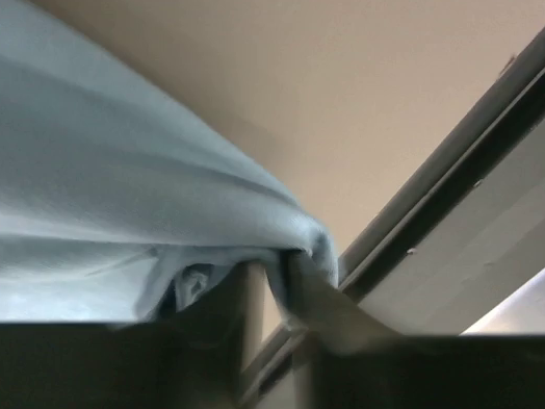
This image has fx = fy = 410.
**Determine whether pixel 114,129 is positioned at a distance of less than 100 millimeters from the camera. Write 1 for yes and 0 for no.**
0

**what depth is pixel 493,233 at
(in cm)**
23.9 centimeters

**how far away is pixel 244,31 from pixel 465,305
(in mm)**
247 millimeters

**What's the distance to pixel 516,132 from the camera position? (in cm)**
19.6 centimeters

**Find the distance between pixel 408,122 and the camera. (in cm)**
17.6 centimeters

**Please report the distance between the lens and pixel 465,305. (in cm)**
28.6 centimeters

